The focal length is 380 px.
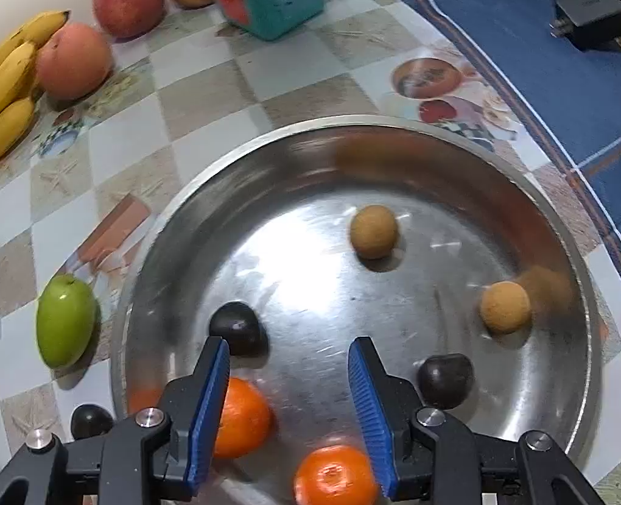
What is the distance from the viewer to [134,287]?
171 mm

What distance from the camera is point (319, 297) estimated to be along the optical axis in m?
0.193

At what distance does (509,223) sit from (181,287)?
17.7cm

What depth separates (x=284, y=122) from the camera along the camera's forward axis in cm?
23.1

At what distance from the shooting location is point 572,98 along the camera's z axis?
0.218 m

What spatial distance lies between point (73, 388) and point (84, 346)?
0.118 feet

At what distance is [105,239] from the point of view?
0.722 ft

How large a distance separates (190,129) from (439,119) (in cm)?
16.7

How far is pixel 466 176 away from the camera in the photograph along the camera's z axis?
0.181 metres

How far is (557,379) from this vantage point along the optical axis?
146 mm

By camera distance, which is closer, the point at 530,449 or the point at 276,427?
the point at 530,449

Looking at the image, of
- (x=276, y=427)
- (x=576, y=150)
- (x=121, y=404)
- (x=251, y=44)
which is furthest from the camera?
(x=251, y=44)

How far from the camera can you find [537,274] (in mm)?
168

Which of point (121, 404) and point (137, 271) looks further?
point (137, 271)

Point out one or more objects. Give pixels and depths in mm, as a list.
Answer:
- steel bowl [190,223]: 188 mm

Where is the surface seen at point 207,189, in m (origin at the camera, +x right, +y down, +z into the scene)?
(-0.053, -0.033, 0.187)

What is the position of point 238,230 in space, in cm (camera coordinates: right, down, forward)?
(-3.9, -1.2, 20.3)

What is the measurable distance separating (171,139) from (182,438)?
218 mm
